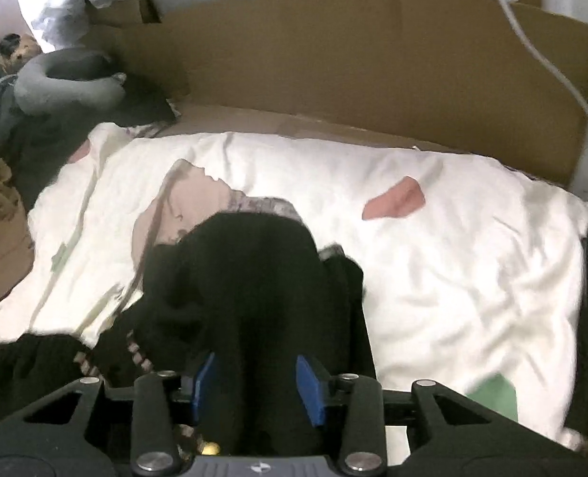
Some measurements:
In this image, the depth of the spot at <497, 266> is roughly 283 mm.
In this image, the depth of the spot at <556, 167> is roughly 340 mm.
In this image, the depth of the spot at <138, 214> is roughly 438 mm.
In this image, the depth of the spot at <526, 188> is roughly 319 mm.
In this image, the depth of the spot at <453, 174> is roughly 368 mm.
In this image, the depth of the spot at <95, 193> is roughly 500 mm.
